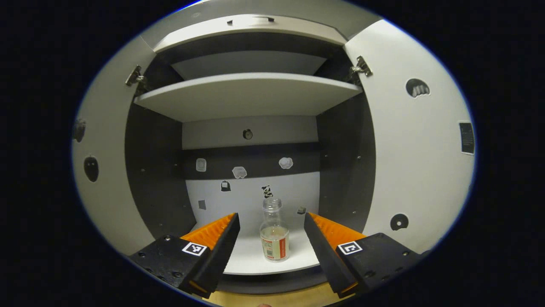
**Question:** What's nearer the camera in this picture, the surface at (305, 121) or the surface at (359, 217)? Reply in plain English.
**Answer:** Of the surface at (359, 217) and the surface at (305, 121), the one nearer the lens is the surface at (359, 217).

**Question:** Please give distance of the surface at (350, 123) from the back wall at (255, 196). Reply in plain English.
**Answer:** The distance separating the surface at (350, 123) and the back wall at (255, 196) is roughly 374 mm.

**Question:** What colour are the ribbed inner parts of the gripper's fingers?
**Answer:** They are orange.

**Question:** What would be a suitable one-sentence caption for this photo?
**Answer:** A robot gripper faces a clear bottle standing inside a cabinet with stickers on its panels.

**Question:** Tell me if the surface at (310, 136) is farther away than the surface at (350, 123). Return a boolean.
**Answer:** true

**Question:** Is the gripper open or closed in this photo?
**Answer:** The gripper is open.

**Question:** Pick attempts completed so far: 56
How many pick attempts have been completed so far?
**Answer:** 56 pick attempts

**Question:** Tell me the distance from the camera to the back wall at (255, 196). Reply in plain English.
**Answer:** The scene depth at the back wall at (255, 196) is 430 mm.

